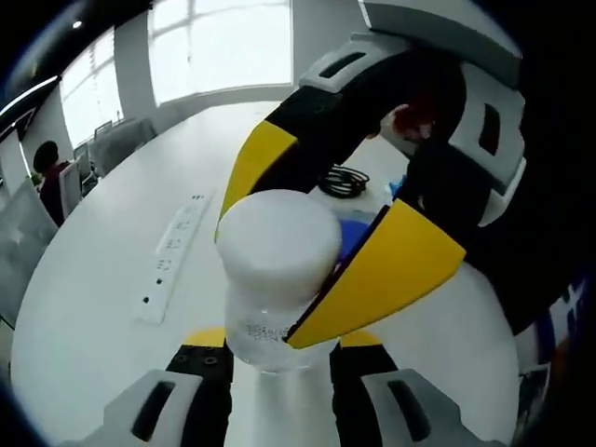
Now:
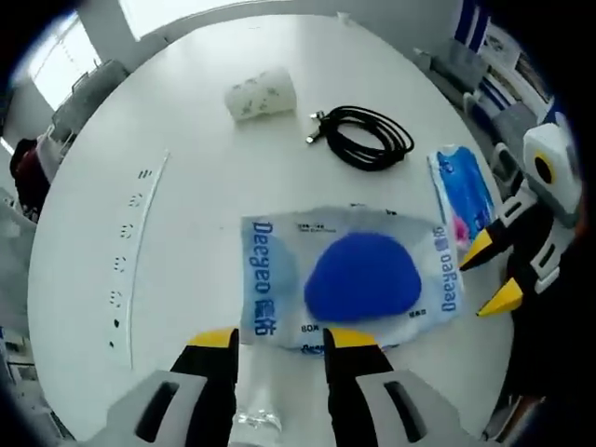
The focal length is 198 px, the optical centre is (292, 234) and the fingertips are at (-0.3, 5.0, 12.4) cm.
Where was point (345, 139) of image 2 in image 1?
[330, 182]
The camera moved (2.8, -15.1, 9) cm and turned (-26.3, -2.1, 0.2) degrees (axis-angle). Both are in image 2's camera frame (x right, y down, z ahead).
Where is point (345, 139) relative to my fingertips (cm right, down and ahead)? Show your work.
In image 1: (330, 182)
Lens distortion: too large to triangulate
Depth by eye ≈ 20.3 cm
Right of the camera ≈ 6.2 cm
Down from the camera ≈ -11.0 cm
From the fingertips = (right, down, depth) - fingertips = (6.2, -11.0, 20.3) - (-0.3, 5.0, 12.4) = (6.5, -16.0, 7.9) cm
If I closed now, would that point be between the fingertips? no
